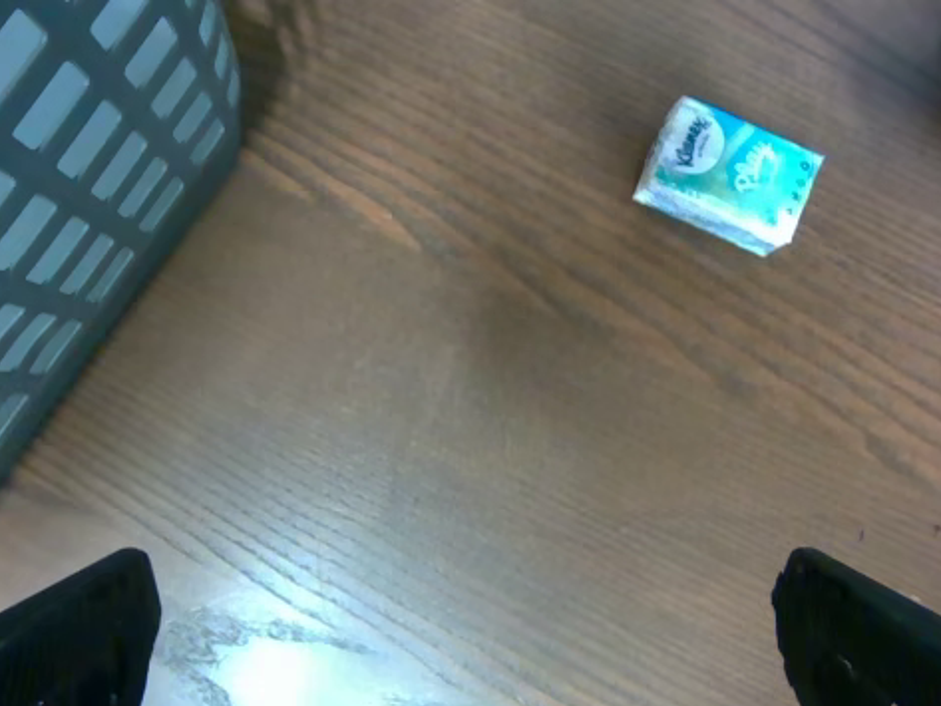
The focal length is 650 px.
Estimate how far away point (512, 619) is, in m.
0.305
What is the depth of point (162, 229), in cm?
28.9
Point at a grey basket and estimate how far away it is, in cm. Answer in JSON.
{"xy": [28, 120], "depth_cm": 17.7}
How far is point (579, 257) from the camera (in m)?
0.330
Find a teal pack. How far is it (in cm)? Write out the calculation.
Location: (727, 177)
Endpoints: (656, 145), (802, 209)
Span in pixels = √((802 - 656)² + (209 - 145)²) = 159 px
True span ≈ 7.5 cm
Depth = focal length × true span / span in pixels = 650 × 7.5 / 159 = 30.7 cm
